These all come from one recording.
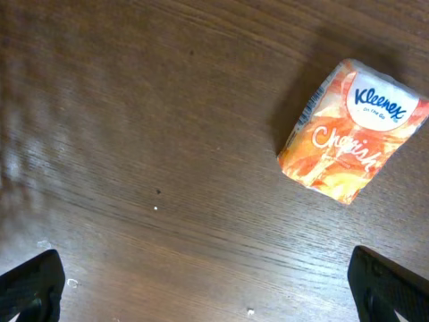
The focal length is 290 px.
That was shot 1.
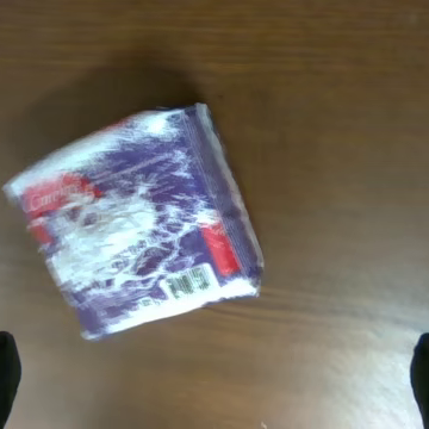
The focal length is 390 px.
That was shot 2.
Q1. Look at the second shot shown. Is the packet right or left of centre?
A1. left

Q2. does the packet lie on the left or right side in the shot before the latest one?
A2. right

